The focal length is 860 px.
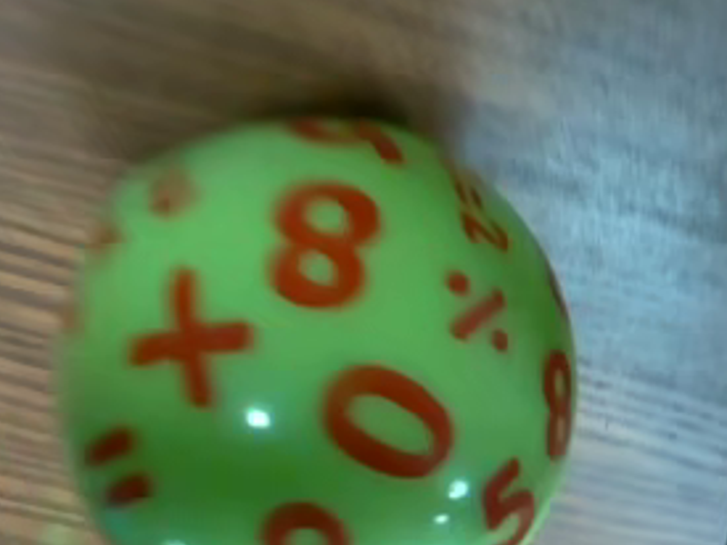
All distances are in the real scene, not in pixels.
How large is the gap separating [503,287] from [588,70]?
0.142 ft

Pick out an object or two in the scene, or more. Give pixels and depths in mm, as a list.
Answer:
- ball [318, 371]: 81 mm

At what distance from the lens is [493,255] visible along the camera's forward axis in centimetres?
9.2

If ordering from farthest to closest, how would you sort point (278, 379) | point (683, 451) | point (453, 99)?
point (683, 451)
point (453, 99)
point (278, 379)

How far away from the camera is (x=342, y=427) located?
8.1cm

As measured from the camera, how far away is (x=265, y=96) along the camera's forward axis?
4.71 inches

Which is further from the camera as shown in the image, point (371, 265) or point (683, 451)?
point (683, 451)

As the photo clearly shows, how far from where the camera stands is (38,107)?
0.119 meters

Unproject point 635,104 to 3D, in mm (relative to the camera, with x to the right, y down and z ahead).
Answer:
(39, -24, 123)

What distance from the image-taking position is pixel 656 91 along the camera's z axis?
0.122m

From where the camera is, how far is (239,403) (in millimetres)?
81

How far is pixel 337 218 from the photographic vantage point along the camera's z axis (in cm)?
8.6

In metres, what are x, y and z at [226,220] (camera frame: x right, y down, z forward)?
(-0.014, -0.005, 0.086)

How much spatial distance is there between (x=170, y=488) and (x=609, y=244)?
0.293ft

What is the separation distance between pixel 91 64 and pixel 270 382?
5.8 cm

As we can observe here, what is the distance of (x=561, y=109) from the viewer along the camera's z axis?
0.123m

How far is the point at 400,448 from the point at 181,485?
21mm

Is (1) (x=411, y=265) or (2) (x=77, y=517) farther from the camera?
(2) (x=77, y=517)
